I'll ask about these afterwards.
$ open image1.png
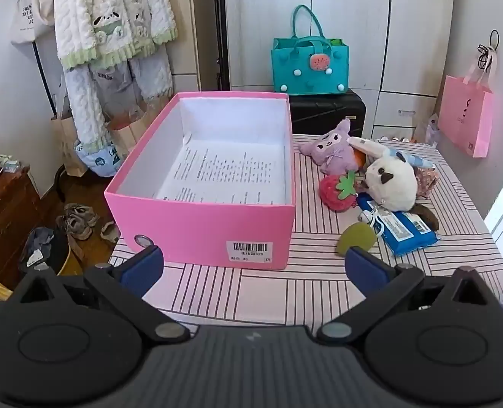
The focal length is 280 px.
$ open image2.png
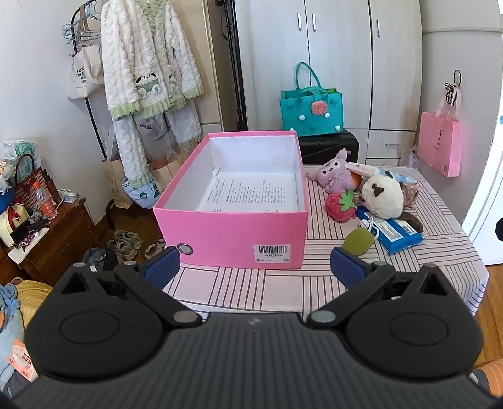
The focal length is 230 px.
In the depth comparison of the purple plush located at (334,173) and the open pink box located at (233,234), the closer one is the open pink box.
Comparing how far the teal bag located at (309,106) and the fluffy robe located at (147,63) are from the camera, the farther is the teal bag.
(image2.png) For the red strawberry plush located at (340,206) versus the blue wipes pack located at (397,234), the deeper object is the red strawberry plush.
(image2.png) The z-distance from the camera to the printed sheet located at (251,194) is 0.495 m.
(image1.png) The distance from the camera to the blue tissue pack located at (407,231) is 0.351 m.
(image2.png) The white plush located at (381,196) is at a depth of 0.360 m.
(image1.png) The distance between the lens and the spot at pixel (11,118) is 0.944 m.
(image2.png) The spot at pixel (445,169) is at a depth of 0.801 m.
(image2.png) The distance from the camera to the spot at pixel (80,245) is 0.828 m.
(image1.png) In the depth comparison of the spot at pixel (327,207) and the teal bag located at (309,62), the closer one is the spot at pixel (327,207).
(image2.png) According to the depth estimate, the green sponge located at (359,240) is 0.329 m from the camera.
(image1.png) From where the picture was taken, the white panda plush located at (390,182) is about 0.360 m away.
